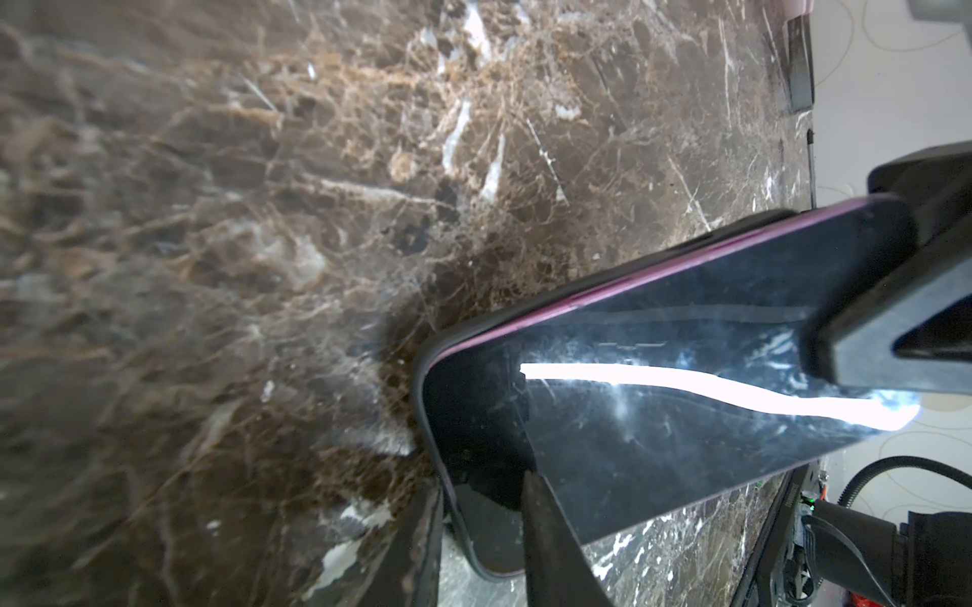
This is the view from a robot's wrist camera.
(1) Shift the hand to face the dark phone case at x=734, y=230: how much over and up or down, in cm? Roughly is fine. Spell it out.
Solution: right by seven centimetres, up by six centimetres
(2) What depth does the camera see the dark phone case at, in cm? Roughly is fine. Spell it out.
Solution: ten centimetres
